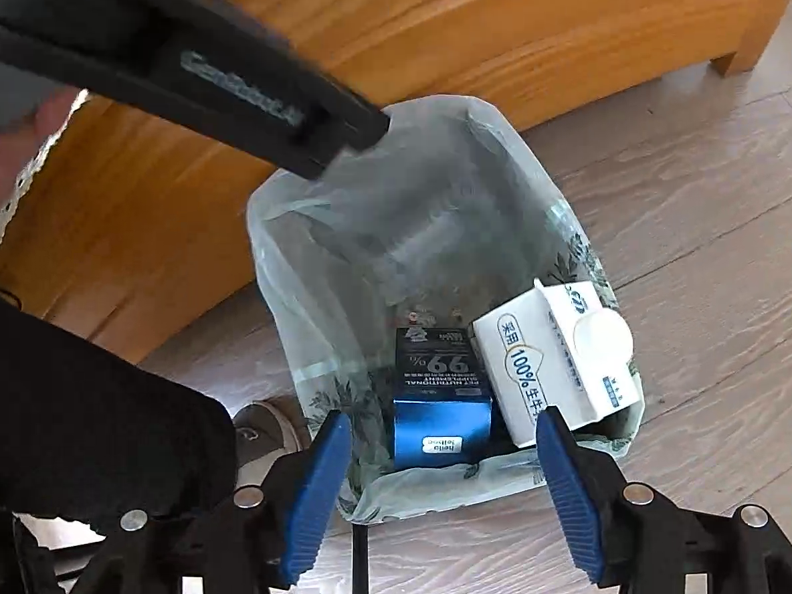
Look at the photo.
Determine whether the milk carton at pixel (550, 346) is narrower than 40 millimeters. Yes or no?

No.

Nearer to camera: the bag, or the milk carton at pixel (550, 346)?

The milk carton.

